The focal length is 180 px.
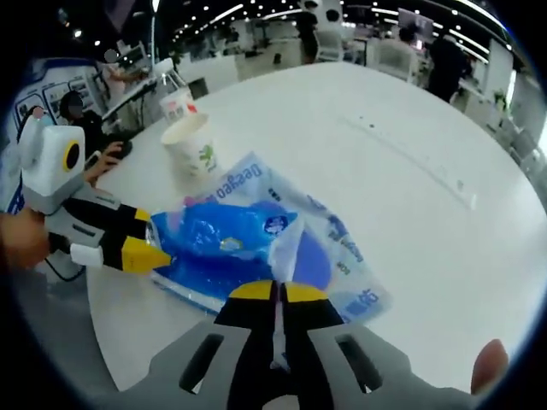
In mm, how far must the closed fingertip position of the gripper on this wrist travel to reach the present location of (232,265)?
46

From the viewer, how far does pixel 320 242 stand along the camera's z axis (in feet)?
0.533

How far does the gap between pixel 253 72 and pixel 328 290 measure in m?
4.656

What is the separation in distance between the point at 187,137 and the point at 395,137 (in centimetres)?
32.8

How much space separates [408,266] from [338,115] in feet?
0.979

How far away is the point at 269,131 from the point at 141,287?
12.32 inches

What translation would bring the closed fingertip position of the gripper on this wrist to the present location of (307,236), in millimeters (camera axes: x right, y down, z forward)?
(17, -23, 39)

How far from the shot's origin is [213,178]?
0.244m

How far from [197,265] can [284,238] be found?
7.8 centimetres

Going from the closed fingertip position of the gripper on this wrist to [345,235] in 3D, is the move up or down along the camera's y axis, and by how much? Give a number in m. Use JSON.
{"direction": "up", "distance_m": 0.023}

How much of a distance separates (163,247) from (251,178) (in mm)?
122

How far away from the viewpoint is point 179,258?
0.464ft

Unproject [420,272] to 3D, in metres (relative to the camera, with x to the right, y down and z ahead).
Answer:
(0.146, 0.073, 0.132)

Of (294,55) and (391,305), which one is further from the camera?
(294,55)

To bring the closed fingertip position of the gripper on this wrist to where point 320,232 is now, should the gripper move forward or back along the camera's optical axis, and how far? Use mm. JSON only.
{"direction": "forward", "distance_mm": 42}

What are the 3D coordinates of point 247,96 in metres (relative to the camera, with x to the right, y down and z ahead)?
(-0.082, -0.291, 0.438)

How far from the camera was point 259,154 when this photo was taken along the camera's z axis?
267 millimetres

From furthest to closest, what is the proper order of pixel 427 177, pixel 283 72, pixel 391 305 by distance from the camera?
1. pixel 283 72
2. pixel 427 177
3. pixel 391 305

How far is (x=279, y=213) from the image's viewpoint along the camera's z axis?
0.158m

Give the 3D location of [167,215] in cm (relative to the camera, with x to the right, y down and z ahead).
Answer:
(-10.6, 1.3, 15.1)

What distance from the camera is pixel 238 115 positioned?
36.5cm

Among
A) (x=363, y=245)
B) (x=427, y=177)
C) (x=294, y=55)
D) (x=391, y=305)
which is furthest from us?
(x=294, y=55)

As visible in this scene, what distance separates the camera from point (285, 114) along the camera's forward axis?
33.7 cm

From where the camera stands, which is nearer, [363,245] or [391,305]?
[391,305]

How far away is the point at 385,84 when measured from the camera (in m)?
0.464

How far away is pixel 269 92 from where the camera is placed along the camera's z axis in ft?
1.431

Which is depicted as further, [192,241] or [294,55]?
[294,55]
